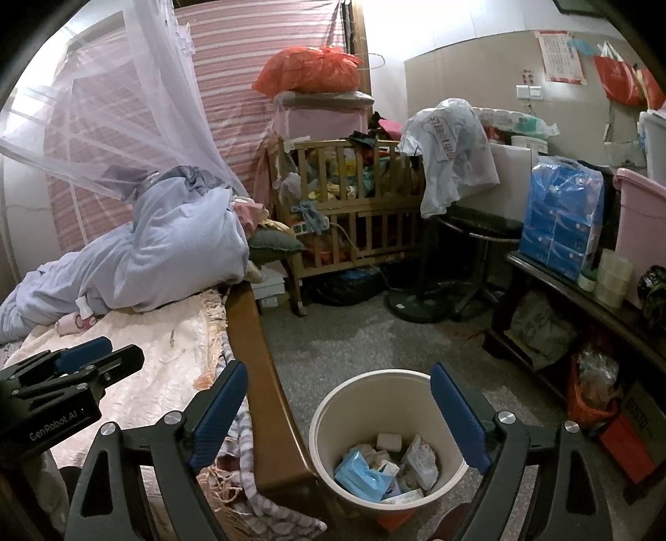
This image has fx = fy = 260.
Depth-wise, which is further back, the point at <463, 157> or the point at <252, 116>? point at <252, 116>
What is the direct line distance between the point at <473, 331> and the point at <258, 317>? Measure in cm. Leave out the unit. 99.3
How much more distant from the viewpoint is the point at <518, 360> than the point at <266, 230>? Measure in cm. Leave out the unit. 13.1
